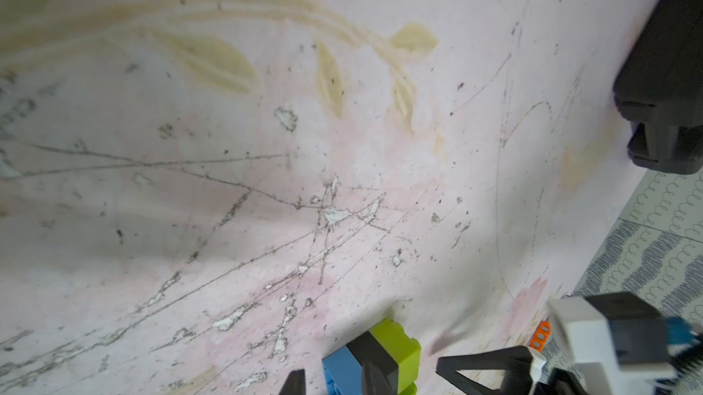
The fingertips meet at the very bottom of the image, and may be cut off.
Query: Say whether the green brick seen at (403,347) is left of the gripper.
Result: no
Query: gripper pushed 6 inches where it points... still short of the green brick seen at (403,347)?
Result: no
